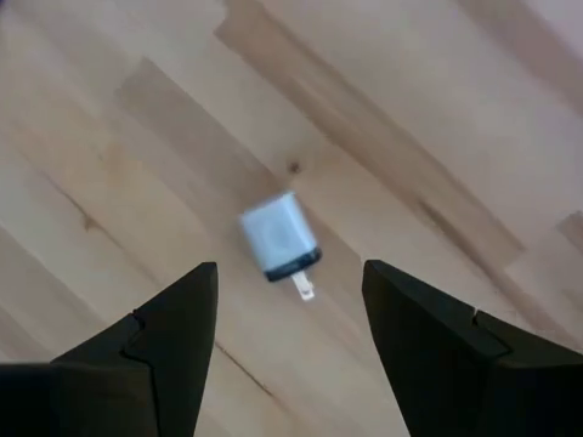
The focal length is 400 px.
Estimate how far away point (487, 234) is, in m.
0.191
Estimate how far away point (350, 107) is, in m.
0.188
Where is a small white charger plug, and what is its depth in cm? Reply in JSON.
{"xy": [282, 240], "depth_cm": 17.8}
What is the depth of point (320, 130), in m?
0.193
